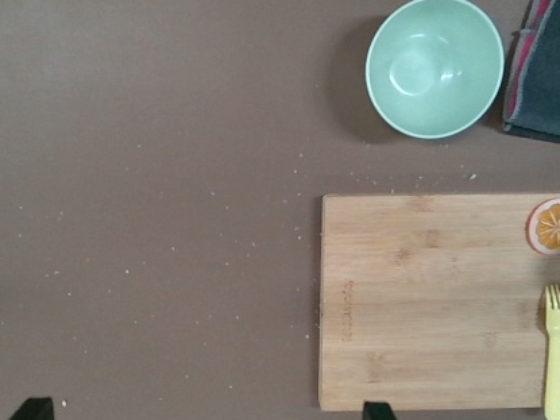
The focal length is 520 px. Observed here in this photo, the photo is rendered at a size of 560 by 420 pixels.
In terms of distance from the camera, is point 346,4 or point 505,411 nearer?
point 346,4

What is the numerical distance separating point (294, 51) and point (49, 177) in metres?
0.273

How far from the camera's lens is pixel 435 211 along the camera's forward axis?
1.730 ft

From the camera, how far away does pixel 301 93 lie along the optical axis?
512 millimetres

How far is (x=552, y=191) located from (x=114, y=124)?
445mm

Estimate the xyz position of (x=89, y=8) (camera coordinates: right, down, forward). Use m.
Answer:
(-0.180, -0.190, 0.485)

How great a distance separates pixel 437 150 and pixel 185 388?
36.7cm

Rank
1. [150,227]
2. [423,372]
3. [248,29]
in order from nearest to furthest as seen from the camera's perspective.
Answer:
[248,29], [150,227], [423,372]

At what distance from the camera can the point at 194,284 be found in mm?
543

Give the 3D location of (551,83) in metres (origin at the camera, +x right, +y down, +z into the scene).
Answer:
(0.254, -0.119, 0.506)

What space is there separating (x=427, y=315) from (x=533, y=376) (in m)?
0.141

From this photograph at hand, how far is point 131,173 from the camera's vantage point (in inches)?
20.38

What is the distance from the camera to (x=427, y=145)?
52.7 centimetres

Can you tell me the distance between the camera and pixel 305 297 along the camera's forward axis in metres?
0.552

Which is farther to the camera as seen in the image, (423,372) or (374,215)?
(423,372)

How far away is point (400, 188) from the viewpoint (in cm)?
53.4

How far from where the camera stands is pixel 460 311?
21.67 inches

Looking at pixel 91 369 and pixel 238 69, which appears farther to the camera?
pixel 91 369

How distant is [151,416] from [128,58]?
385 mm

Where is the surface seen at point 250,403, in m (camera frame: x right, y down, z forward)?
(-0.033, 0.215, 0.574)

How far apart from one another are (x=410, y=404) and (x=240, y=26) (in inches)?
16.99

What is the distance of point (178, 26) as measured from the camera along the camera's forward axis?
49.3 centimetres

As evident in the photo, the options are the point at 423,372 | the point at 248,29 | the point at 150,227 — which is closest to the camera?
the point at 248,29
